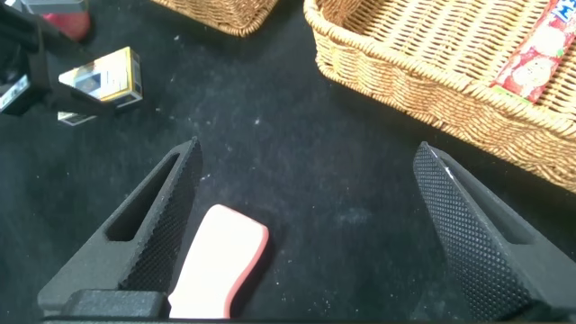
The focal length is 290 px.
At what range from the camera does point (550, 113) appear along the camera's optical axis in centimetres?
15.9

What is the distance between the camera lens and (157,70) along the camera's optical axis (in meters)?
0.333

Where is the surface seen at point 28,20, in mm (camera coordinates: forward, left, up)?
(266, 236, 133)

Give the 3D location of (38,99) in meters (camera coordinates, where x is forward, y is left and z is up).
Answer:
(0.257, 0.220, 0.059)

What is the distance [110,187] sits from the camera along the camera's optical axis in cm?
29.6

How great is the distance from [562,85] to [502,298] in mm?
241

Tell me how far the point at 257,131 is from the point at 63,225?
219 millimetres

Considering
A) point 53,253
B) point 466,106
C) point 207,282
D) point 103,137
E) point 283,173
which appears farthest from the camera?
point 103,137

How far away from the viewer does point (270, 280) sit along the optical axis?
233 millimetres

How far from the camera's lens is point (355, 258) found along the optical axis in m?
0.222

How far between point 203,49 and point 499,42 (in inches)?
11.13

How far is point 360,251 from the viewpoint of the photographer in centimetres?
22.3

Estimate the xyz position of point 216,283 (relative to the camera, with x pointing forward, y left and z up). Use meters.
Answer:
(0.222, 0.053, -0.089)

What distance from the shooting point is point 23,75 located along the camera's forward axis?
0.250 metres

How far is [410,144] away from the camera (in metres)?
0.239

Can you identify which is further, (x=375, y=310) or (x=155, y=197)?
(x=375, y=310)

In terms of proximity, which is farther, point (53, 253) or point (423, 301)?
point (53, 253)

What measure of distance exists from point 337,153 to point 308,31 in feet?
0.447

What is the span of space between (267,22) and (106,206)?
9.94 inches

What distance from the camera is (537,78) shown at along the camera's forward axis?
205mm

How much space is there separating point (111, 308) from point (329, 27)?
0.209 m

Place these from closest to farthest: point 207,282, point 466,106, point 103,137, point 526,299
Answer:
point 526,299
point 466,106
point 207,282
point 103,137
